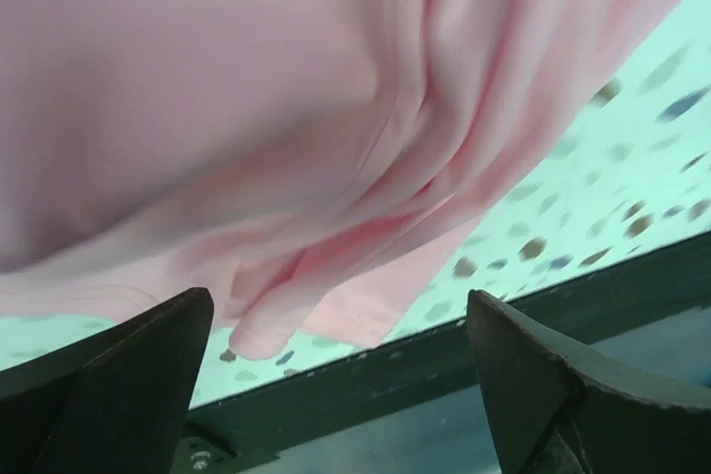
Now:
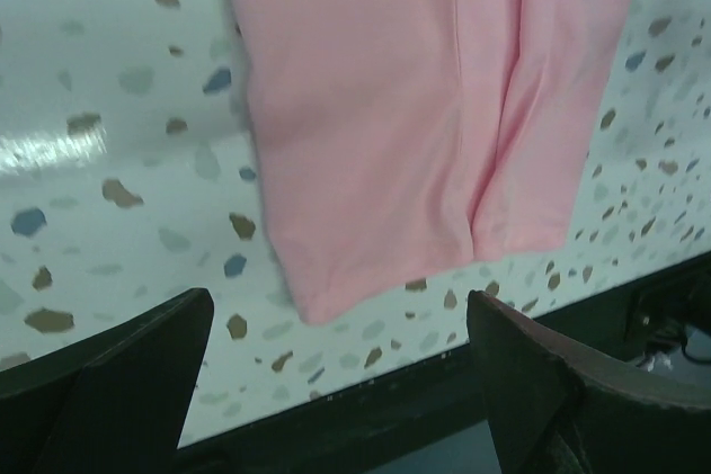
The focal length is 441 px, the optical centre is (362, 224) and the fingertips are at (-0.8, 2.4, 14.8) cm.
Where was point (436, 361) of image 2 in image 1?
[451, 328]
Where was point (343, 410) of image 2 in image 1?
[332, 380]
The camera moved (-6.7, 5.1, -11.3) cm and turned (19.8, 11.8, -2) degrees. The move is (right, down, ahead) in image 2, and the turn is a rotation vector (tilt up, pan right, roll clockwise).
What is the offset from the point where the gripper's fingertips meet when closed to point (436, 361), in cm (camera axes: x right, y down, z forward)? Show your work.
Same point in image 1: (451, 328)
Lens distortion: small
Without the rotation = (451, 328) rotated by (-19.8, -11.8, 2) degrees = (358, 509)
Shift in y = 509 - 361 = 148 px
Pixels from centre = 509 - 224 = 285 px
Depth = (focal length · move down - pixels from centre · move ahead) / shift = (441 · 5.1 - 285 · (-11.3)) / 148 = (2249.1 - (-3220.5)) / 148 = 5469.6 / 148 = 37.0 cm
Right of the camera = (x - centre x) · depth / focal length = (436 - 362) · 37.0 / 441 = 6.2 cm
Down from the camera = (y - centre y) · depth / focal length = (361 - 224) · 37.0 / 441 = 11.5 cm
From the fingertips = (right, down, depth) - fingertips = (6.2, 11.5, 37.0) - (-0.8, 2.4, 14.8) = (7.0, 9.1, 22.2) cm
Would the fingertips close on that exact spot? no
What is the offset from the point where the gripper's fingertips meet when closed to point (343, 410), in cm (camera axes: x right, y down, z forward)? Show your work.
Same point in image 1: (332, 380)
Lens distortion: small
Without the rotation = (332, 380) rotated by (-19.8, -11.8, 2) degrees = (209, 594)
Shift in y = 594 - 410 = 184 px
Pixels from centre = 594 - 224 = 370 px
Depth = (focal length · move down - pixels from centre · move ahead) / shift = (441 · 5.1 - 370 · (-11.3)) / 184 = (2249.1 - (-4181)) / 184 = 6430.1 / 184 = 34.9 cm
Right of the camera = (x - centre x) · depth / focal length = (343 - 362) · 34.9 / 441 = -1.5 cm
Down from the camera = (y - centre y) · depth / focal length = (410 - 224) · 34.9 / 441 = 14.7 cm
From the fingertips = (right, down, depth) - fingertips = (-1.5, 14.7, 34.9) - (-0.8, 2.4, 14.8) = (-0.7, 12.3, 20.1) cm
Would the fingertips close on that exact spot? no
